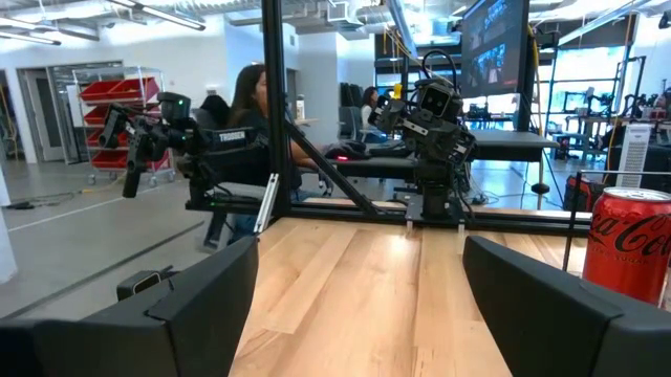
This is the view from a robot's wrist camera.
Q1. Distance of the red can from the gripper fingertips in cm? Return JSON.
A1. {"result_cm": 36.3}

